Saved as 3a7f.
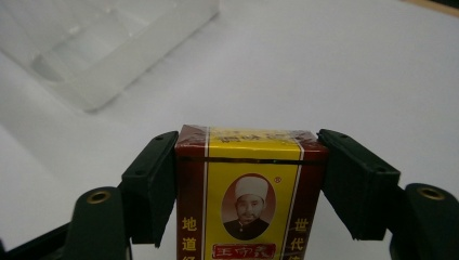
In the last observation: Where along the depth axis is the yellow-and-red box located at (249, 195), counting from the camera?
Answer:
8.7cm.
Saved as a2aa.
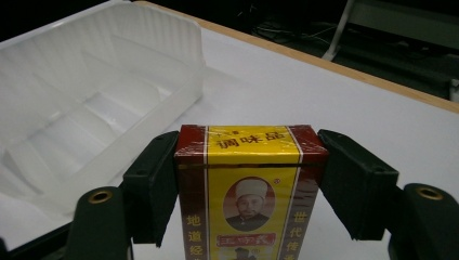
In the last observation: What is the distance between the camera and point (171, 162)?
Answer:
8.2cm.
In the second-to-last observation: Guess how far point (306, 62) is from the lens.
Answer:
26.7cm.
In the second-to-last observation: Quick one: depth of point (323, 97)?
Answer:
24.1cm.
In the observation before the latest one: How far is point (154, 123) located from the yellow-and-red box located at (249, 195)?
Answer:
16.4cm.
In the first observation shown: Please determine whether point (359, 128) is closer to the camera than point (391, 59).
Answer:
Yes.
